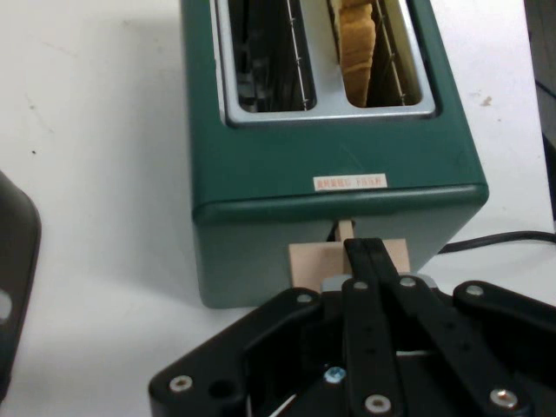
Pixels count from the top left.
> What's the range from the camera to pixel (241, 171), in millimeters?
Estimated at 217 millimeters.
> Which has more distance from the camera: pixel (478, 14) or pixel (413, 87)?
pixel (478, 14)
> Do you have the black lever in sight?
no
